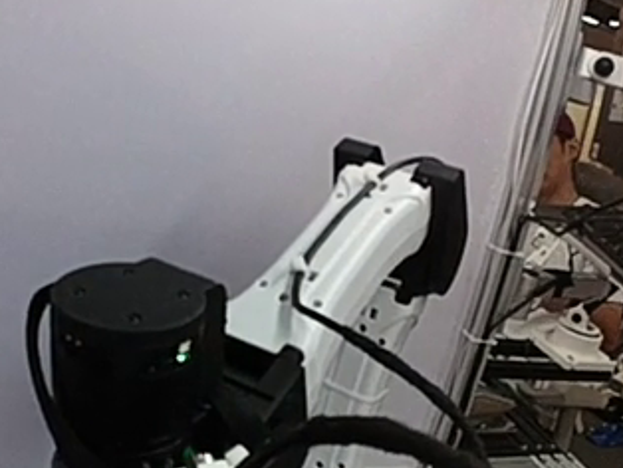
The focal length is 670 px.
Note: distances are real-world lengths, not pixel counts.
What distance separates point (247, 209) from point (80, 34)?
242 mm

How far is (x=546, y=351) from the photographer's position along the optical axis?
53.06 inches

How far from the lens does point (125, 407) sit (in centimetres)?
21.4

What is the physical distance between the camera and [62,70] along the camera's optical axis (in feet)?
1.939

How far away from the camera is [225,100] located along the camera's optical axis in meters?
0.643

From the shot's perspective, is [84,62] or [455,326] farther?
[455,326]

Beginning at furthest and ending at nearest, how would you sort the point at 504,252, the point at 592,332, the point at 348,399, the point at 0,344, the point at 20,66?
the point at 592,332 > the point at 504,252 > the point at 0,344 > the point at 20,66 > the point at 348,399

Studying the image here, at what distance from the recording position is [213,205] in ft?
2.193

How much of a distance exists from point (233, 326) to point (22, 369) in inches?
16.54

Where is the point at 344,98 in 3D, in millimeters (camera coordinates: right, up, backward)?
(33, 140, -676)

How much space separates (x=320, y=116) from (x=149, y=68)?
177 millimetres

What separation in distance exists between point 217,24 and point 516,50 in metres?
0.333

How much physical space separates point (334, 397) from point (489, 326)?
34.9 cm

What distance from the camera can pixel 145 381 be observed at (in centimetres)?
21.3

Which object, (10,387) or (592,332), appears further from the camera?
(592,332)

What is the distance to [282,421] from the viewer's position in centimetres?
30.6

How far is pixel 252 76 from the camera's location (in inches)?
25.37

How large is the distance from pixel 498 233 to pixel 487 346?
0.141m

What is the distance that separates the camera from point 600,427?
263.0cm

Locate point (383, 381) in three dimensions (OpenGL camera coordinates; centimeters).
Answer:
(5.7, -11.5, -50.8)

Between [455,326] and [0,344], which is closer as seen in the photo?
[0,344]

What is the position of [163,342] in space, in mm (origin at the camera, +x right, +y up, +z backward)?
(-49, -35, -213)

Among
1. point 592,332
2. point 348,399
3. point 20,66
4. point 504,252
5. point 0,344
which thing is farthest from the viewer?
point 592,332
